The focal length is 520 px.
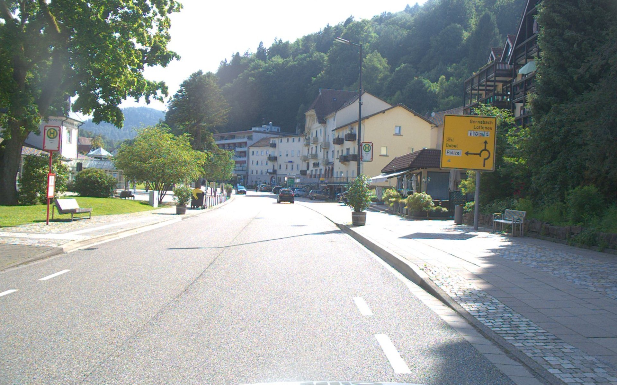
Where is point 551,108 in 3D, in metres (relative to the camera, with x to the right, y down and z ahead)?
(9.12, -2.94, 19.85)

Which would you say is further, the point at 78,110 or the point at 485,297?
the point at 78,110

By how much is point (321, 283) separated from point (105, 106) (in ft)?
101

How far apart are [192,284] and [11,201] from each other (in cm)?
2180

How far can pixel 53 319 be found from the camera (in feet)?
19.9

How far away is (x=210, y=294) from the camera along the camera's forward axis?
25.1 ft

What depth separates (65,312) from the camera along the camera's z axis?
644 centimetres

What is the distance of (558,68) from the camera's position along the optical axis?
2088cm

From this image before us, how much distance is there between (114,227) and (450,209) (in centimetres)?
1780

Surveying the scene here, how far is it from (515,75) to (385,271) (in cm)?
4127

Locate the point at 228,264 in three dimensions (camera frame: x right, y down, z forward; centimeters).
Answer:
(-176, 149, 1076)

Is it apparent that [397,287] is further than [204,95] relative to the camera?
No

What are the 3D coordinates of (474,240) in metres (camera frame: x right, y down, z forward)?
(4.56, 1.39, 14.73)

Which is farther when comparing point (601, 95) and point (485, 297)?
point (601, 95)

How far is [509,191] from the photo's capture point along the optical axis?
75.2 feet

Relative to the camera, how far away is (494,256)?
36.3 feet

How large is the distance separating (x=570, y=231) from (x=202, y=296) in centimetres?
1143

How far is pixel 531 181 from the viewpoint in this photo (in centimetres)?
2064

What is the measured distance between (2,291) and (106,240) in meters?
7.25

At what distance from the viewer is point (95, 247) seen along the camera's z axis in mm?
13343

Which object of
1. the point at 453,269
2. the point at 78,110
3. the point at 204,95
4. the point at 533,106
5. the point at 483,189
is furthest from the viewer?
the point at 204,95

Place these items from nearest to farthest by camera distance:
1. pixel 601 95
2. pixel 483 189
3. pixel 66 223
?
pixel 601 95 < pixel 66 223 < pixel 483 189

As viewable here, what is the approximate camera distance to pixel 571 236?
14637 millimetres
